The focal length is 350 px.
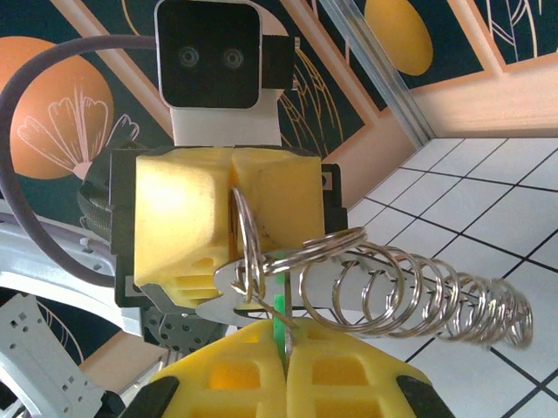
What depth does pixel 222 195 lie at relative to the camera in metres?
0.070

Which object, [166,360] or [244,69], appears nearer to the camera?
[244,69]

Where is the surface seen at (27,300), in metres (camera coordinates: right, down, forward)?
(-0.279, 0.097, 0.378)

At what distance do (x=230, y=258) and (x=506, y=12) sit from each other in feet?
1.812

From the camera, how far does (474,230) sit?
44.4 centimetres

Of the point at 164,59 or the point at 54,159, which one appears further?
the point at 54,159

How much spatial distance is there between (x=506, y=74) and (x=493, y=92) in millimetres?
47

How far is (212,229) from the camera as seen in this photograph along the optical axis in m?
0.069

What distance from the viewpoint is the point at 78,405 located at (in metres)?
0.428

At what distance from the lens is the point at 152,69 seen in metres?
0.680

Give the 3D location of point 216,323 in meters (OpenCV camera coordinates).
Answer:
(-0.042, 0.075, 0.234)

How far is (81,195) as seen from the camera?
205 mm

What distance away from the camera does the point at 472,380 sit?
0.301 m

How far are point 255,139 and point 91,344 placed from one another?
31.49 inches

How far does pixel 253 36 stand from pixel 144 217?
0.095m

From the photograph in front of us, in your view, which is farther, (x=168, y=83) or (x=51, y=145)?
(x=51, y=145)

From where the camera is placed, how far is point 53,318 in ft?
2.407

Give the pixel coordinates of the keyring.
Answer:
(410, 288)
